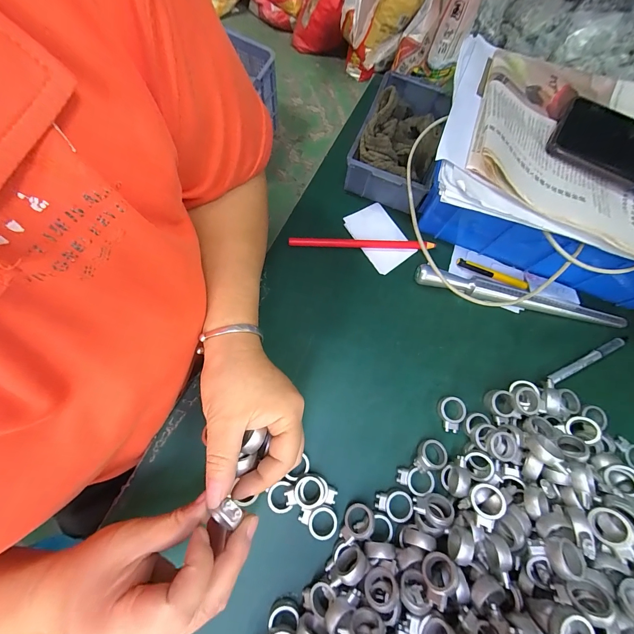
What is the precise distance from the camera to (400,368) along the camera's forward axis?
31.7cm

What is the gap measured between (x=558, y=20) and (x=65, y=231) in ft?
6.14

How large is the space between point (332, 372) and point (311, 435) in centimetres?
6.5

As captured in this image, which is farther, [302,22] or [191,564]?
[302,22]

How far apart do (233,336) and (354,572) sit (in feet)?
0.70

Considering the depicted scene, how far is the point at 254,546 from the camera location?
0.883 feet

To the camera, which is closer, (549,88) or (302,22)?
(549,88)

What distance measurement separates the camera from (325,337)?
12.55 inches

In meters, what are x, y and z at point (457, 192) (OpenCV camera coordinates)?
(0.115, -0.102, 0.245)

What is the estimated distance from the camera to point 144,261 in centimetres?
16.2

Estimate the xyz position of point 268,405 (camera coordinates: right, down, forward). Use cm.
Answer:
(-3.3, 6.2, 20.8)

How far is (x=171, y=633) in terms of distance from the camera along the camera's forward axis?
15.3 cm

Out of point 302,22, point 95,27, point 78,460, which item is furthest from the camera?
point 302,22

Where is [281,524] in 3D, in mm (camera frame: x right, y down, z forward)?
(-32, 187, 269)

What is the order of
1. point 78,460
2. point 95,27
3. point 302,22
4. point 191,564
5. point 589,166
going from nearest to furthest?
point 95,27
point 191,564
point 78,460
point 589,166
point 302,22

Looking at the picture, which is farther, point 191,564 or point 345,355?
point 345,355

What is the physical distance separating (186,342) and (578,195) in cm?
34.7

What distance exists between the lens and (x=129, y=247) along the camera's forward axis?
0.496 feet

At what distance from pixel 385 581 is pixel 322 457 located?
0.10 metres

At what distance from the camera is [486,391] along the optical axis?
316 mm

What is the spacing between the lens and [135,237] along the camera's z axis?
15.1cm

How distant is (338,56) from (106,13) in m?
1.96

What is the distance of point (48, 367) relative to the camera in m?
0.15
